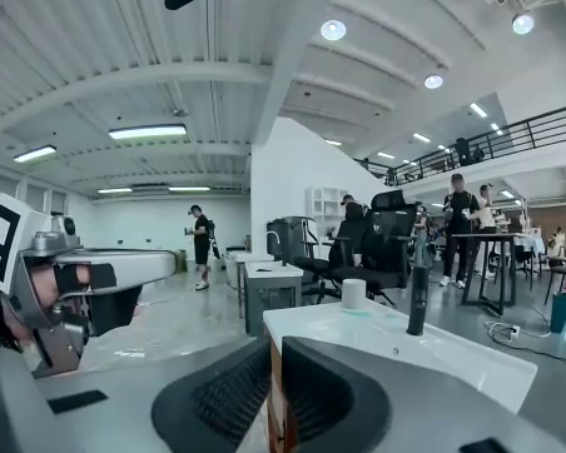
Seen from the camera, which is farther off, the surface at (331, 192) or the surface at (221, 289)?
The surface at (331, 192)
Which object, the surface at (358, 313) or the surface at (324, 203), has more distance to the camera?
The surface at (324, 203)
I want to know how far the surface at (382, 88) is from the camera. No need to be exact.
589 cm
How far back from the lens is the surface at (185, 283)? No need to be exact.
412 cm
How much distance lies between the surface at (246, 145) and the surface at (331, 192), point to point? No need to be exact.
219 cm
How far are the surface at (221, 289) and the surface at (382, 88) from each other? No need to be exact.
857 cm
